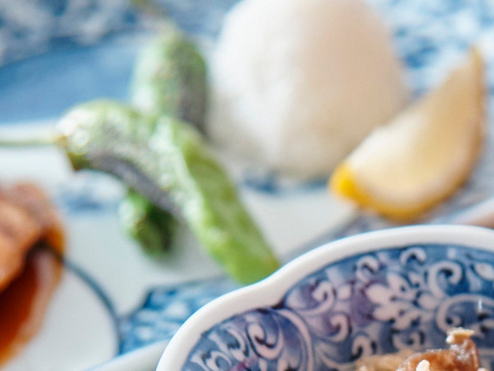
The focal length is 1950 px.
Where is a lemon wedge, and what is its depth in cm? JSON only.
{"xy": [419, 148], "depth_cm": 40.6}
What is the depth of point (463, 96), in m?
0.414
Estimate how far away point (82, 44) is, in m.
0.460
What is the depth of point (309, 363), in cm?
31.3
